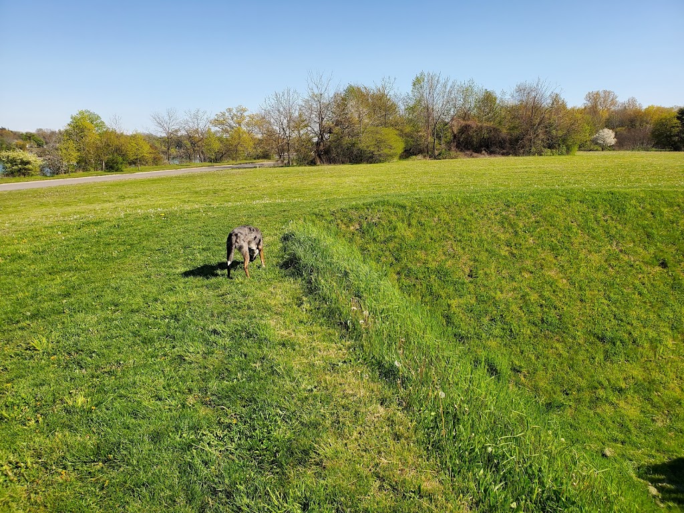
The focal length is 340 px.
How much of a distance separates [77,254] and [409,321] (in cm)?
826

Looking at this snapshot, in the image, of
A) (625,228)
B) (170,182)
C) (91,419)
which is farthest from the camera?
(170,182)

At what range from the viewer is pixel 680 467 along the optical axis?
4.93 meters

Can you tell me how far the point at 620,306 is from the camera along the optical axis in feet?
26.0

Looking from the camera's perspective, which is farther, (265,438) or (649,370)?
(649,370)

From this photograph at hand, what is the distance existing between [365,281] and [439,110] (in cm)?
4867

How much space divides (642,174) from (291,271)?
64.5 feet

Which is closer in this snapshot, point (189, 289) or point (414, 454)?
point (414, 454)

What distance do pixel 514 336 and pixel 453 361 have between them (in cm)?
273

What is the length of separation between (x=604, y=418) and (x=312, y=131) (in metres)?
41.1

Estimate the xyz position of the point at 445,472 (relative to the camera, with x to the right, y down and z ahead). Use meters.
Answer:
(0.97, 2.01, 3.21)

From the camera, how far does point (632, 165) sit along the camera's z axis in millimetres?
22688

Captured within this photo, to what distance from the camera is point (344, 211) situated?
1080 centimetres

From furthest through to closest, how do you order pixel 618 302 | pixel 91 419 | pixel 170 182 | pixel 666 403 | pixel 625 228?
pixel 170 182, pixel 625 228, pixel 618 302, pixel 666 403, pixel 91 419

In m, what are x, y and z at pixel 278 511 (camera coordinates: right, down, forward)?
(-0.52, 2.10, 2.84)

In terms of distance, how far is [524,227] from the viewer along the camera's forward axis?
10.0 meters

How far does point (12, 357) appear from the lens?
4742 mm

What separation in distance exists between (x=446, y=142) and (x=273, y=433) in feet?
167

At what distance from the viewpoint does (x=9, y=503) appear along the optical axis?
9.50ft

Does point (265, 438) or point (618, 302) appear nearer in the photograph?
point (265, 438)

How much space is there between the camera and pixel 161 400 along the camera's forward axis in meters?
3.97

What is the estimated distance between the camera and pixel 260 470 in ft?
10.5

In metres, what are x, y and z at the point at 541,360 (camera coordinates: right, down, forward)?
(3.86, 2.01, 6.68)
